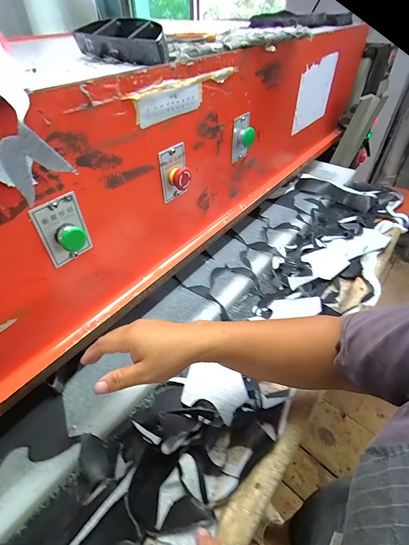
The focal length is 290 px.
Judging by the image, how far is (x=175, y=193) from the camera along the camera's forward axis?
0.525 m

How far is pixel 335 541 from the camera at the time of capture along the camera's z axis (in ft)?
1.231

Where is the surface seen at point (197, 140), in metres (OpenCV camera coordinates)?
(-0.012, -0.233, 0.511)

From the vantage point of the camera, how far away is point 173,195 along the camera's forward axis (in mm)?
525

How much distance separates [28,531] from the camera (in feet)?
1.221

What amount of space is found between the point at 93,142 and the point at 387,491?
1.479 feet

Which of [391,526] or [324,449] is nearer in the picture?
[391,526]

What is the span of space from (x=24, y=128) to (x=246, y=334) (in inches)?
12.35

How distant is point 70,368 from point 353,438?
1.212 metres

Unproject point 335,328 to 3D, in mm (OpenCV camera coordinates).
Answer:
(171, 73, 377)

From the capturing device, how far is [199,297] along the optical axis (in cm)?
61.5

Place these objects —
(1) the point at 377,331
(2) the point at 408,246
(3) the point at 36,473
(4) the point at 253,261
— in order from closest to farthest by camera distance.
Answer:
(1) the point at 377,331
(3) the point at 36,473
(4) the point at 253,261
(2) the point at 408,246

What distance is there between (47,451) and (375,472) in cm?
40.9

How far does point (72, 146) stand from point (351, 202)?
2.676 feet

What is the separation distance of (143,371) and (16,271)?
7.94 inches

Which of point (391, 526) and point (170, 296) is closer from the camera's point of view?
point (391, 526)

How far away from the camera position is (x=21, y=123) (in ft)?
0.875

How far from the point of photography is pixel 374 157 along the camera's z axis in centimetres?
210.0

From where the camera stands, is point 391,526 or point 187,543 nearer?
point 391,526

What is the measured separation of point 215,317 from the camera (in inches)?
22.60

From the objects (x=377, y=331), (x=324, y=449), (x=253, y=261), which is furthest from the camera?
(x=324, y=449)

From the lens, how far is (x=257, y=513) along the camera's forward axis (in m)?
0.344

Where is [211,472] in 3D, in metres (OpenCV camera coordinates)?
(0.010, 0.272, 0.394)
